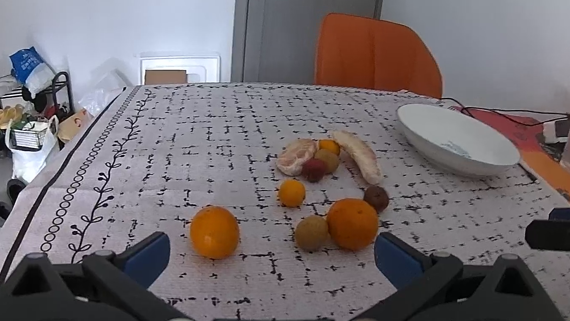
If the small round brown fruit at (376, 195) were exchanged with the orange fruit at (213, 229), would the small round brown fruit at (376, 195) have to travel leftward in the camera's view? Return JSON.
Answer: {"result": "yes"}
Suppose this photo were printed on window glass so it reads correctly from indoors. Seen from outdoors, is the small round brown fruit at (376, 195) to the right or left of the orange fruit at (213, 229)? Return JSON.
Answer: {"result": "left"}
